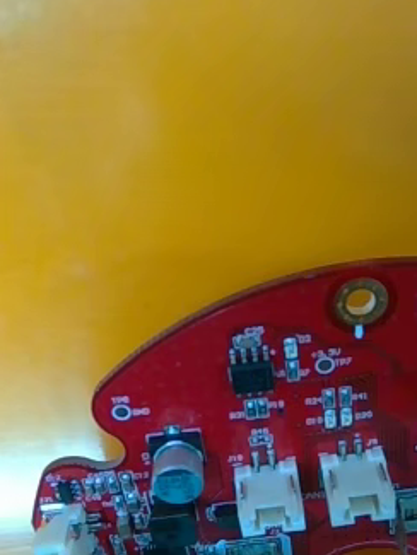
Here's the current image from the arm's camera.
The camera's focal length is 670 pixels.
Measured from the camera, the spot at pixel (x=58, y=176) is 3.8 in away.
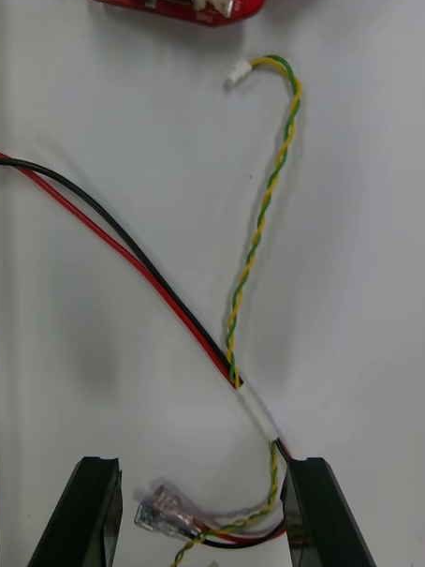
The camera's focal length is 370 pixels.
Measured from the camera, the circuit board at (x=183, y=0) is 3.1 in away.
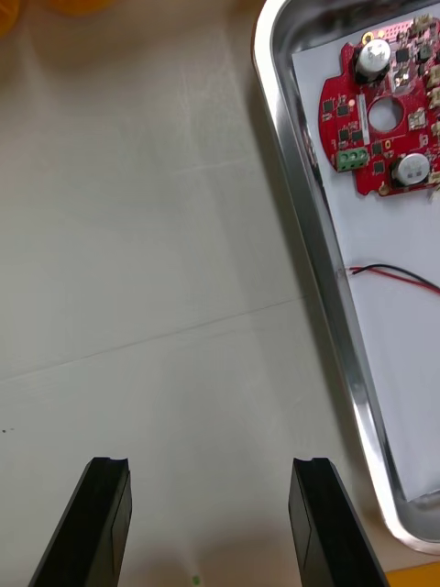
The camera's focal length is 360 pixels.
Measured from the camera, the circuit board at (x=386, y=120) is 8.0 in away.
